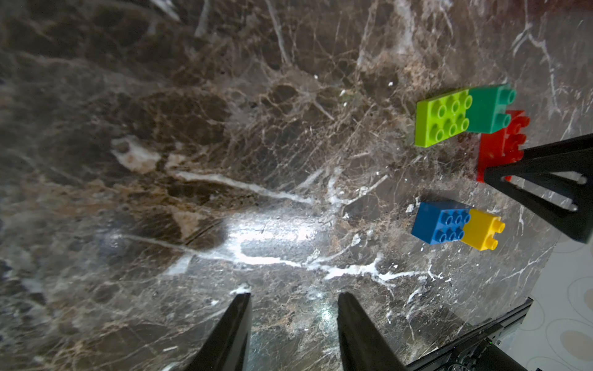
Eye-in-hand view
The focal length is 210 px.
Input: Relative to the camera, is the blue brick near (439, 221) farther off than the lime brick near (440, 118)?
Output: yep
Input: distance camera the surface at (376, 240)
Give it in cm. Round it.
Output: That's 18 centimetres.
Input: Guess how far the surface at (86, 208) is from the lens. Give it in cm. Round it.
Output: Roughly 9 centimetres from the viewpoint.
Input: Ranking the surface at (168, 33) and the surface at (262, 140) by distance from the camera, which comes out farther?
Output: The surface at (262, 140) sits farther back.
